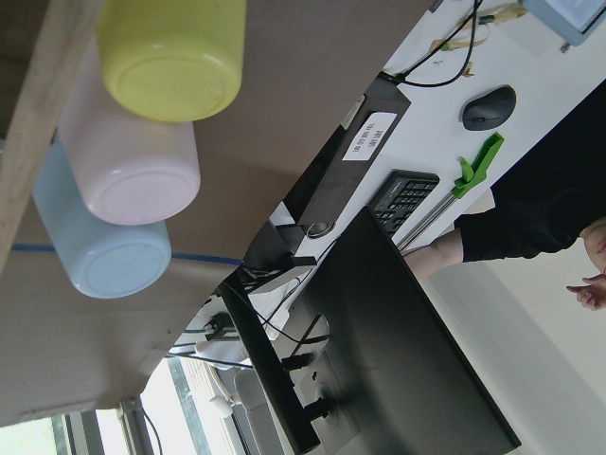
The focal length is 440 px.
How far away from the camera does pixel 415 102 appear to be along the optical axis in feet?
2.25

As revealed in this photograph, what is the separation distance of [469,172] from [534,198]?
0.29 m

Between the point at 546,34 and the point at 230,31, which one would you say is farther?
the point at 546,34

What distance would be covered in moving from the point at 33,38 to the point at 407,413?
1.692 feet

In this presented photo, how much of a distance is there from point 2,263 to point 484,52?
2.252 ft

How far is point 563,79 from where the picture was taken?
2.728 feet

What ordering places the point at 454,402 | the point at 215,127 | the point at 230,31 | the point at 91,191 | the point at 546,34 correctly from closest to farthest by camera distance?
the point at 230,31, the point at 91,191, the point at 215,127, the point at 454,402, the point at 546,34

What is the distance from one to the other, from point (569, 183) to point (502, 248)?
23.4 cm

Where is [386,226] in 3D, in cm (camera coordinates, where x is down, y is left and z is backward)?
(0.0, -17.5, -92.8)

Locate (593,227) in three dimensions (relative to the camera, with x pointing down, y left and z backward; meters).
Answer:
(0.002, -0.699, -1.056)

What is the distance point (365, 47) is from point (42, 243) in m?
0.36

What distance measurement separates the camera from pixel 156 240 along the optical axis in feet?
0.82

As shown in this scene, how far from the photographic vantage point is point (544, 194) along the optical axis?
3.539ft

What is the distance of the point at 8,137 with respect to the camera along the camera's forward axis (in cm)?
15.3

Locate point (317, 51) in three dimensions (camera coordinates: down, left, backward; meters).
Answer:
(-0.159, -0.012, -0.399)

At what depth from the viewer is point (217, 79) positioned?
0.18m

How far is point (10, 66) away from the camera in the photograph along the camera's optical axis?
11.56 inches

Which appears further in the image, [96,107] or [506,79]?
[506,79]

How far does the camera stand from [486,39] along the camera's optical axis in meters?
0.64

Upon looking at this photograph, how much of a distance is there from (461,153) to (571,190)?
0.37 metres

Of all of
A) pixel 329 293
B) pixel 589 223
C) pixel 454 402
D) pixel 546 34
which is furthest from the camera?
pixel 589 223

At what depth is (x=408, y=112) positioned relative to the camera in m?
0.70

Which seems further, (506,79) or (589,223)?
(589,223)
